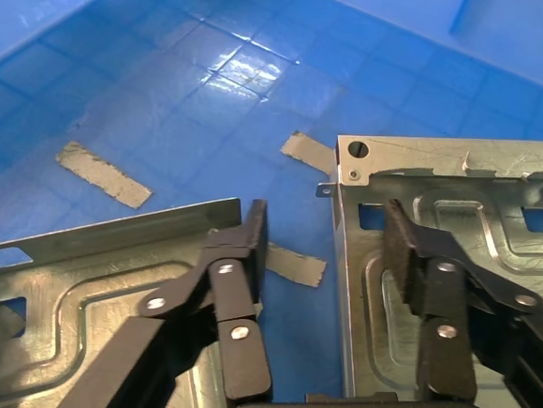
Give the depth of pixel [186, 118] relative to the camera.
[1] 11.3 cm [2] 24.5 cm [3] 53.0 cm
2

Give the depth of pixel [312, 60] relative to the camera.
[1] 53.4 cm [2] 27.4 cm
2

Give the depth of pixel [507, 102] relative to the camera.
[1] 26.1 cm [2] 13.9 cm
1

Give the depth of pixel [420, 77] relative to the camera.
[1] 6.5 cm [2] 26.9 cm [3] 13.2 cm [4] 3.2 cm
2

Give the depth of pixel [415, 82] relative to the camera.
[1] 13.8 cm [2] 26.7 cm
2

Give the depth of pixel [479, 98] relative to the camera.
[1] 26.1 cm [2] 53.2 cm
1

